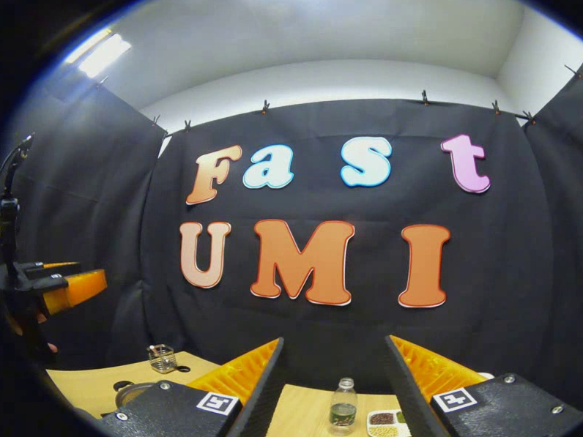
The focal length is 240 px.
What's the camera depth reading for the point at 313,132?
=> 91.7 cm.
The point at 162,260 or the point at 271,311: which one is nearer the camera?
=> The point at 271,311.
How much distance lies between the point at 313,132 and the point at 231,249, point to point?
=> 60.9 cm.
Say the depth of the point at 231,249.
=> 90.7 cm.
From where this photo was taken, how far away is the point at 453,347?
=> 53.0 cm.
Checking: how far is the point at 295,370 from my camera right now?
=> 69.9 cm.
